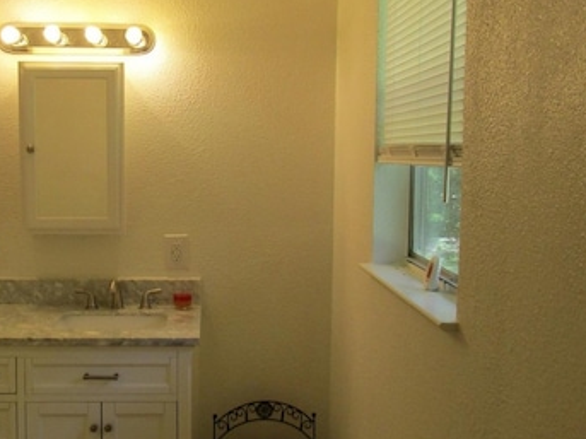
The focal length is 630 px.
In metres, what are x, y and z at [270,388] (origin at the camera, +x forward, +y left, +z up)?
(2.63, 0.10, -0.70)

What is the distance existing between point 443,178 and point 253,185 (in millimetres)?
1111

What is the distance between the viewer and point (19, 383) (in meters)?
2.05

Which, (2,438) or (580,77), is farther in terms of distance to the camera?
(2,438)

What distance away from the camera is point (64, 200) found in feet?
7.94

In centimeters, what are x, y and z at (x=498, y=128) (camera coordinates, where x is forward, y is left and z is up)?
(108, -33, 15)

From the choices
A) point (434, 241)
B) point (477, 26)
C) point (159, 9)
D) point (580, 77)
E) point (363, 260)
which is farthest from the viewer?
point (159, 9)

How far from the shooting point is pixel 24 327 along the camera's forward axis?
215 cm

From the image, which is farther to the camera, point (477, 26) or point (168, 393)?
point (168, 393)

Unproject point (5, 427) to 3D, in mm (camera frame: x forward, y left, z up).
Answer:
(2063, 970, -705)

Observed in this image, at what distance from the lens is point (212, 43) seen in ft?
8.16

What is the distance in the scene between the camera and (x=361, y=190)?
6.90ft

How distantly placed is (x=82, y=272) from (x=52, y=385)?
0.57 m

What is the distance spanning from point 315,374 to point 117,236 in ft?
3.27

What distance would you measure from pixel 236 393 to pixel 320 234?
743 mm

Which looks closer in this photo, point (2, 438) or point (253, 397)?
point (2, 438)

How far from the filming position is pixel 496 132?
108 centimetres

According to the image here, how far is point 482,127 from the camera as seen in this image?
1141 millimetres

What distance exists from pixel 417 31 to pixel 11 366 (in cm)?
164

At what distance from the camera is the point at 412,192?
1.97 metres

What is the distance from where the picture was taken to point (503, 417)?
41.1 inches

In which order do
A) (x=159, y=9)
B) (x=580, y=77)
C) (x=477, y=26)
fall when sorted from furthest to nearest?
(x=159, y=9) > (x=477, y=26) > (x=580, y=77)

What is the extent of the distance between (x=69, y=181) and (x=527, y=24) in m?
1.89
